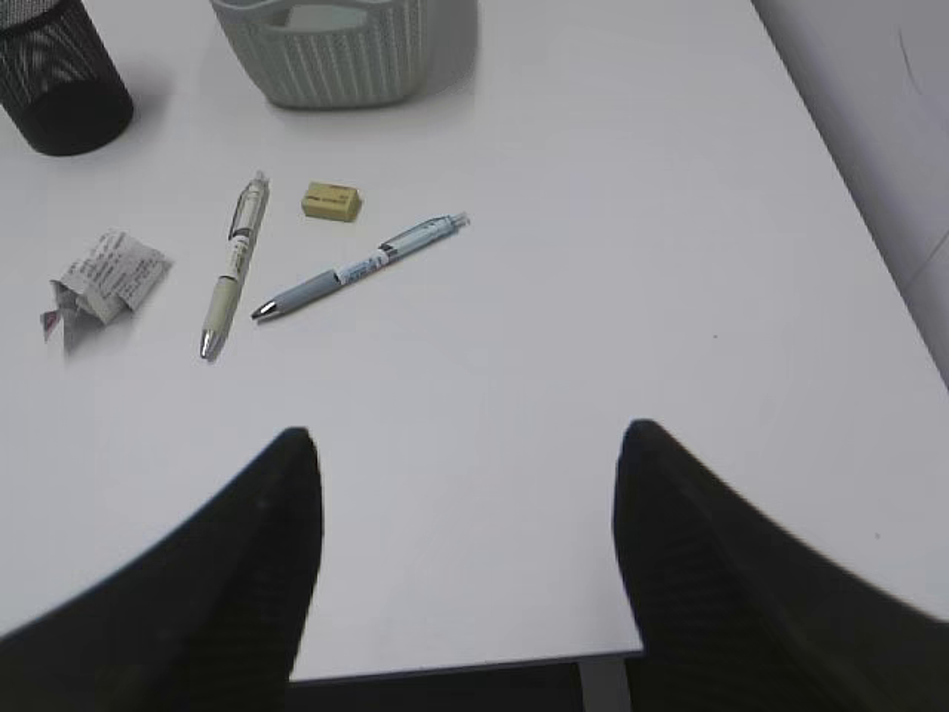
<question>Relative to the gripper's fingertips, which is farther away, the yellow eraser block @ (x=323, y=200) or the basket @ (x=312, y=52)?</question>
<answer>the basket</answer>
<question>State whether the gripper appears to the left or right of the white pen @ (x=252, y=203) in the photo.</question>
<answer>right</answer>
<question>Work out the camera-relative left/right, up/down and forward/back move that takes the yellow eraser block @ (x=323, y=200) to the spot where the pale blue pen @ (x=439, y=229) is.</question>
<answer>right 7.4cm, down 1.9cm, back 1.2cm</answer>
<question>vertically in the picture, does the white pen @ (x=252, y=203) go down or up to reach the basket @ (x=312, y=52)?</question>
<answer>up</answer>
